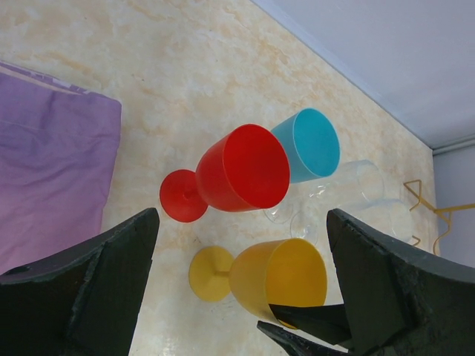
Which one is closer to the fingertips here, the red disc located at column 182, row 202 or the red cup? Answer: The red cup
